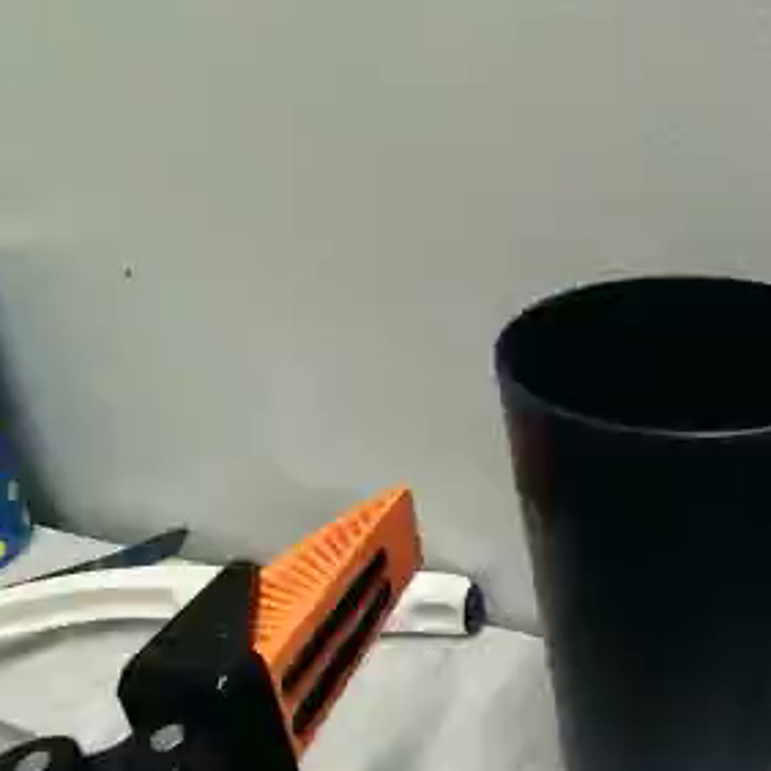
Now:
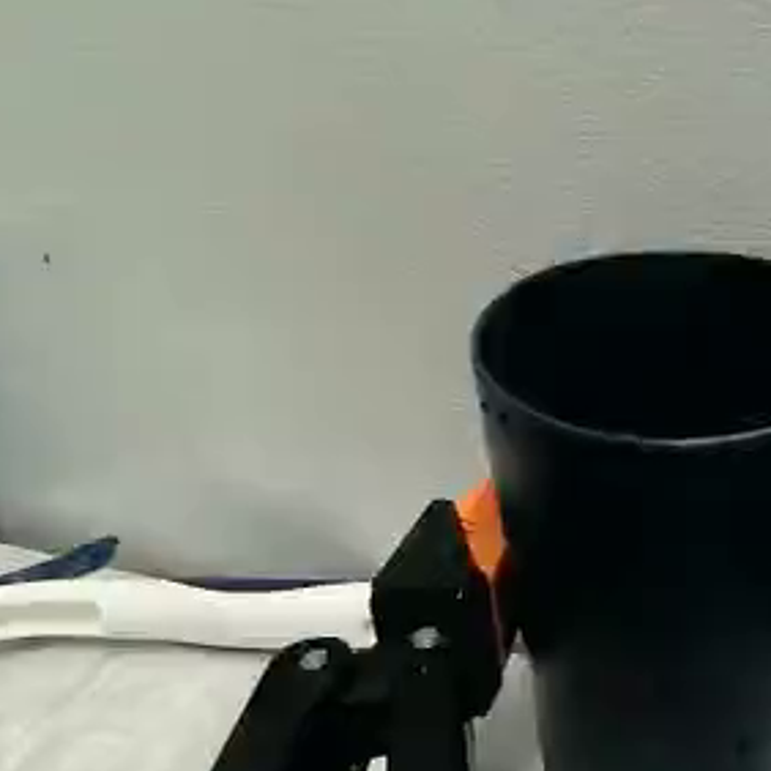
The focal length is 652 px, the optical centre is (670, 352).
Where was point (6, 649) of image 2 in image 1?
[86, 630]
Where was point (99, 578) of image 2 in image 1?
[169, 565]
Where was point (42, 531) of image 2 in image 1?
[113, 523]
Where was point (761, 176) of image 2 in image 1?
[767, 196]
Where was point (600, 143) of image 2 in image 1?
[621, 168]
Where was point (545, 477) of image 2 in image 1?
moved
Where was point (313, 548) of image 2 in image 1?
hidden
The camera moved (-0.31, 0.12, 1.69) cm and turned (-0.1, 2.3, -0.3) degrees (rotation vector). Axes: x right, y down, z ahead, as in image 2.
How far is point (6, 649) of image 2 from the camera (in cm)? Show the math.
In image 1: (86, 630)
Lens distortion: too large to triangulate
Depth by eye ≈ 24.5 cm
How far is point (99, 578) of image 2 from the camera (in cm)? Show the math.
In image 1: (169, 565)
Lens distortion: too large to triangulate
Depth by eye ≈ 25.5 cm
